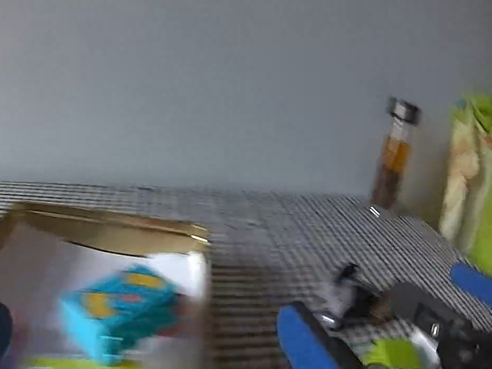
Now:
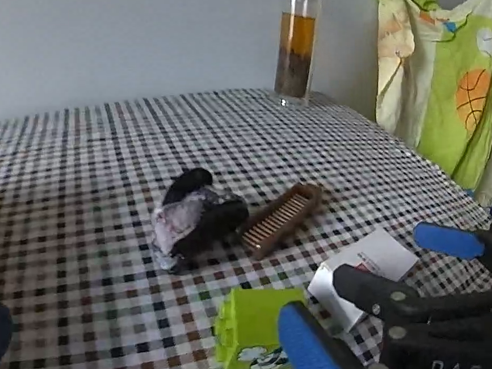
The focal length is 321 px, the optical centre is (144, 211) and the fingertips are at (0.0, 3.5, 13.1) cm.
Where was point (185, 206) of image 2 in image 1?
[348, 288]
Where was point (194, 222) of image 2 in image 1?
[354, 299]
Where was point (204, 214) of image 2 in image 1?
[359, 295]
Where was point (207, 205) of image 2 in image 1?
[360, 289]
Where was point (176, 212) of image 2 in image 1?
[343, 291]
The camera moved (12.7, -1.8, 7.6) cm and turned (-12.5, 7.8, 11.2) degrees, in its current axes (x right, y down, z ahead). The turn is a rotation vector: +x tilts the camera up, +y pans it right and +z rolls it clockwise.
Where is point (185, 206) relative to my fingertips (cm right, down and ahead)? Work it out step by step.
Same point in image 1: (348, 288)
Lens distortion: too large to triangulate
Estimated depth ≈ 19.4 cm
Right of the camera = (x − centre x) × depth ÷ focal length = (185 − 144) × 19.4 ÷ 321 = 2.5 cm
Down from the camera = (y − centre y) × depth ÷ focal length = (206 − 211) × 19.4 ÷ 321 = -0.3 cm
From the fingertips = (right, down, depth) − fingertips = (2.5, -0.3, 19.4) − (0.0, 3.5, 13.1) = (2.5, -3.8, 6.3) cm
Would the fingertips close on that exact spot? no
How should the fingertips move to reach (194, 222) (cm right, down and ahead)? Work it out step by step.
Same point in image 1: (354, 299)
Lens distortion: too large to triangulate
Estimated depth ≈ 18.7 cm
Right of the camera = (x − centre x) × depth ÷ focal length = (194 − 144) × 18.7 ÷ 321 = 2.9 cm
Down from the camera = (y − centre y) × depth ÷ focal length = (222 − 211) × 18.7 ÷ 321 = 0.6 cm
From the fingertips = (right, down, depth) − fingertips = (2.9, 0.6, 18.7) − (0.0, 3.5, 13.1) = (2.9, -2.9, 5.6) cm
Would the fingertips close on that exact spot? no
